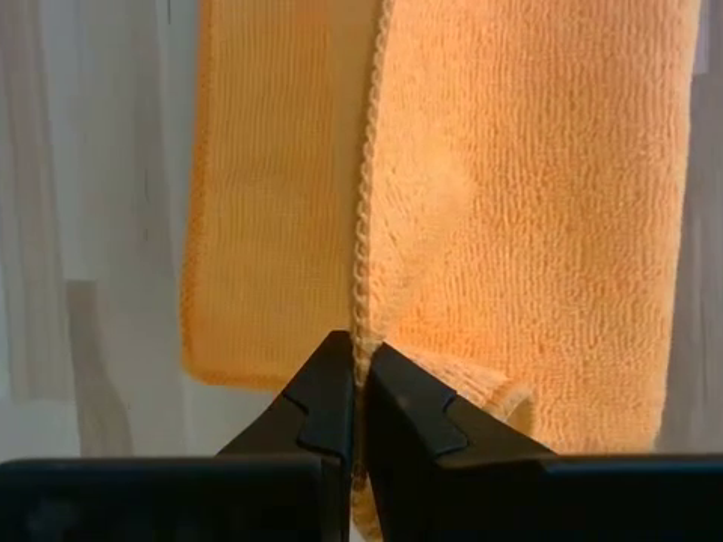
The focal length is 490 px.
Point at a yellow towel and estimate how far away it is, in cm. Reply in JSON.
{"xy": [473, 241], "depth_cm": 13.3}
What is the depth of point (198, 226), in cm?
17.0
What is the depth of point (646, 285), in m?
0.136
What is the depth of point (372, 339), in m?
0.096
